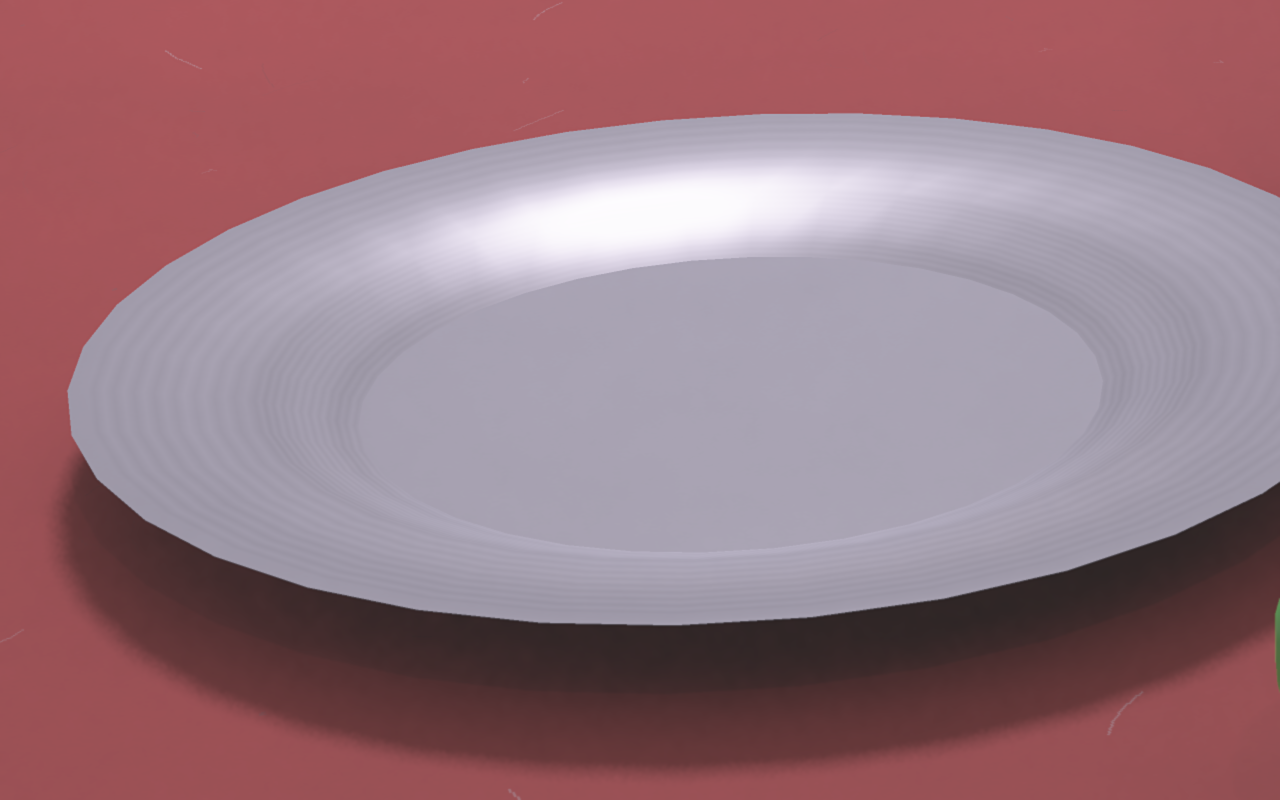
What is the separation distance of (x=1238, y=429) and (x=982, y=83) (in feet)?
0.65

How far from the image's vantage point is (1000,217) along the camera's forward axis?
0.61 m

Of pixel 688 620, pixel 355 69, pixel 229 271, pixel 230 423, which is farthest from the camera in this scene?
pixel 355 69

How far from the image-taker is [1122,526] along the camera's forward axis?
490 mm

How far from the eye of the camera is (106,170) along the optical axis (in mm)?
693

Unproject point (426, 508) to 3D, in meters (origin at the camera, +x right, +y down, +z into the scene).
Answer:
(-0.031, 0.016, 0.532)

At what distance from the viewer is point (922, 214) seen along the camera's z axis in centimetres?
61.8

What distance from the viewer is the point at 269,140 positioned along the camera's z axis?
703 mm

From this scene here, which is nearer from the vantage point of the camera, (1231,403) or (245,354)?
(1231,403)

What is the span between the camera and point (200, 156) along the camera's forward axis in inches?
27.43

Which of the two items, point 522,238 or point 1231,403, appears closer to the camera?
point 1231,403

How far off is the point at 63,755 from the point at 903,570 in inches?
4.42

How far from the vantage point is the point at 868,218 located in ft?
2.03

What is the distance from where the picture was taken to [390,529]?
0.51 metres

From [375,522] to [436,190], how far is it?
128 millimetres

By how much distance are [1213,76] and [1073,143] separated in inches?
3.23

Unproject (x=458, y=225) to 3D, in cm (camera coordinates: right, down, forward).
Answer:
(-3.1, -2.9, 62.2)
